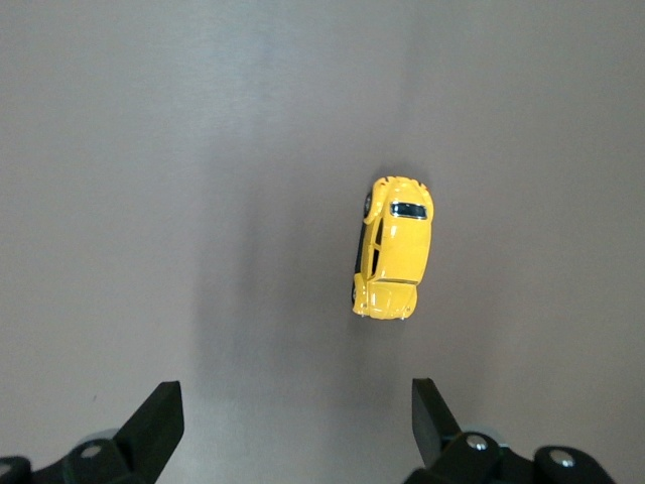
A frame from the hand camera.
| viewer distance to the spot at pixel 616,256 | 32.8 cm |
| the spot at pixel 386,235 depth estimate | 26.9 cm |
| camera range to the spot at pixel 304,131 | 27.2 cm |
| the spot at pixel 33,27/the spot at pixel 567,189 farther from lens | the spot at pixel 567,189 |
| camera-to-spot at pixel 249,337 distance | 30.2 cm |
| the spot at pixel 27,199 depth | 25.9 cm |
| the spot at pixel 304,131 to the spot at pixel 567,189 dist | 21.3 cm |
